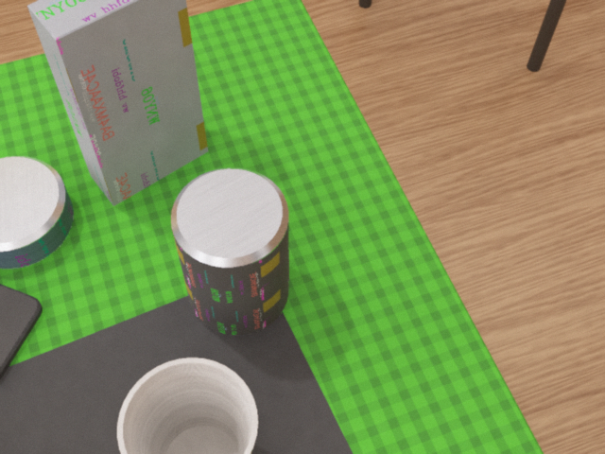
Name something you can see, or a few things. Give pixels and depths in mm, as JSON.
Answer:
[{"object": "box", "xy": [126, 86], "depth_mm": 536}]

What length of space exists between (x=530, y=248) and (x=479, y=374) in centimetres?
87.9

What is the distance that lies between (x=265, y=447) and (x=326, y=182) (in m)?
0.22

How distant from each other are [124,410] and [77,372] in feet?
0.38

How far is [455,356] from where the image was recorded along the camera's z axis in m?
0.56

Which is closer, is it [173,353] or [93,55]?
[93,55]

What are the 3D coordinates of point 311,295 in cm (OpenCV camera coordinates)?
(0.7, 5.1, 58.7)

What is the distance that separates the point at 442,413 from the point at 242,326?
0.15m

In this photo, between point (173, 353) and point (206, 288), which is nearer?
point (206, 288)

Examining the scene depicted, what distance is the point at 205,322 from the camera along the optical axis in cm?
56.2

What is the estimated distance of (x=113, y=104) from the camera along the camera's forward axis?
54.1 centimetres

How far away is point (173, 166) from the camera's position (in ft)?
2.09

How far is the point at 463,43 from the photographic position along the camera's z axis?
1.64m

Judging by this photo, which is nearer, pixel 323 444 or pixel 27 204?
pixel 323 444

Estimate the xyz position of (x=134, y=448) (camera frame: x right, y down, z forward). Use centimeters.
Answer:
(-9.8, 12.9, 46.0)

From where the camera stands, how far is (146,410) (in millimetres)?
476

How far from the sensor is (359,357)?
1.843ft

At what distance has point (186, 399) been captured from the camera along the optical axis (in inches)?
19.67
